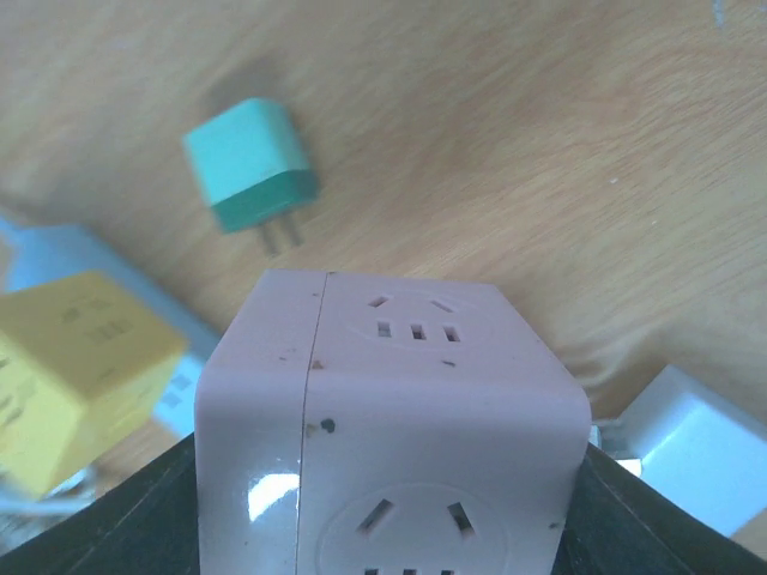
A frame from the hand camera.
| the cube at pixel (x=246, y=156) grip opening (m) | 0.045 |
